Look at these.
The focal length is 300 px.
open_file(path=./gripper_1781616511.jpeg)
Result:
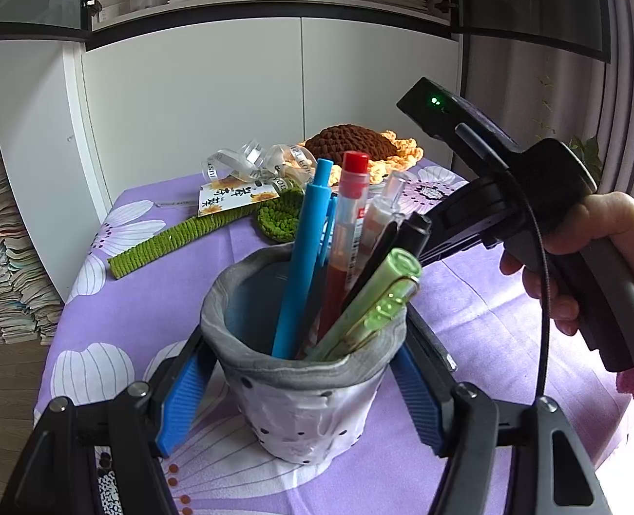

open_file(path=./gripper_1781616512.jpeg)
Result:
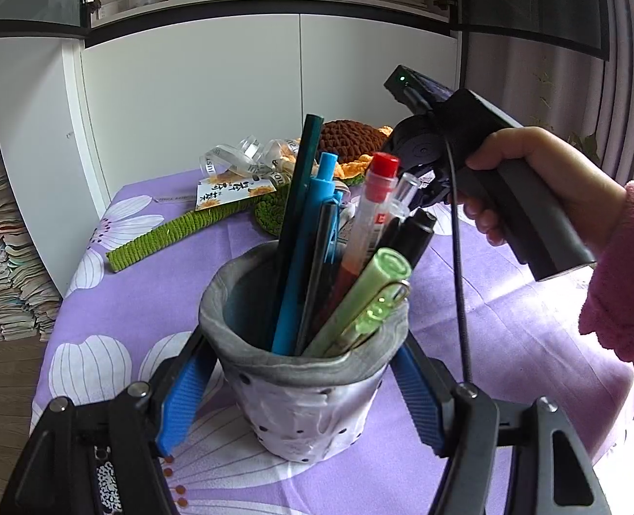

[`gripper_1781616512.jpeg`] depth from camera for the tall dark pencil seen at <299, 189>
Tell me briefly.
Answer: Somewhere near 10.8 centimetres.
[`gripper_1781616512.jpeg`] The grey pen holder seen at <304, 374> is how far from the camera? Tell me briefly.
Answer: It's roughly 7.5 centimetres from the lens.
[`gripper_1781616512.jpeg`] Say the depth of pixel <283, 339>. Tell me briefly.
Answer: Roughly 11.3 centimetres.
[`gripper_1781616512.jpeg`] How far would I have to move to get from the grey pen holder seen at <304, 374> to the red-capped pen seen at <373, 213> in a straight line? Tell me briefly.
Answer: Around 4.8 centimetres.
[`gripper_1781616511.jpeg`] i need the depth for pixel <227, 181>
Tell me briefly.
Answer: About 36.4 centimetres.
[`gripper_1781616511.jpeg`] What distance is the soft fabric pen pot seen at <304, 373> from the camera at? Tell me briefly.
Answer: The depth is 7.7 centimetres.
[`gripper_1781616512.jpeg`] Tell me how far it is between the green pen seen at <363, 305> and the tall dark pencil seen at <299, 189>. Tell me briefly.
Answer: About 5.3 centimetres, straight-line.
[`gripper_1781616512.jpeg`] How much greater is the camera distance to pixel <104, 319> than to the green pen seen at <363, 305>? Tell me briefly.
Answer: About 12.6 centimetres.
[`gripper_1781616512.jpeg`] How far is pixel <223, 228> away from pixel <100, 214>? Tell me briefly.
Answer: About 49.1 centimetres apart.
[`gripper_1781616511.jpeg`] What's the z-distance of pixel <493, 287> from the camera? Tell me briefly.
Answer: About 24.6 centimetres.
